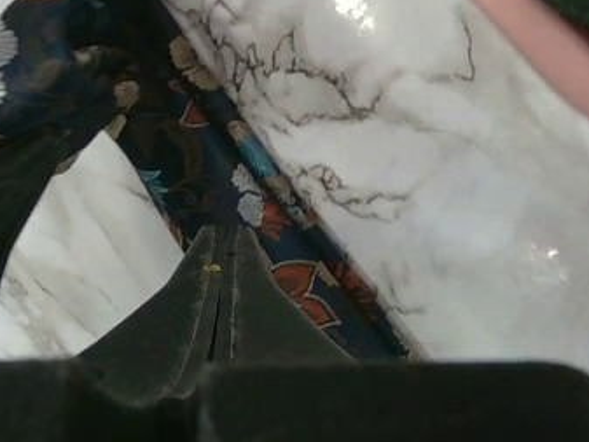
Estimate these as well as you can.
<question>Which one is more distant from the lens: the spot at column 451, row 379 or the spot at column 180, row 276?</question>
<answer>The spot at column 180, row 276.</answer>
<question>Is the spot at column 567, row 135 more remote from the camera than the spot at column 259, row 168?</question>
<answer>No.</answer>
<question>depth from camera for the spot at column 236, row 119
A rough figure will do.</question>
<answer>192 mm.</answer>
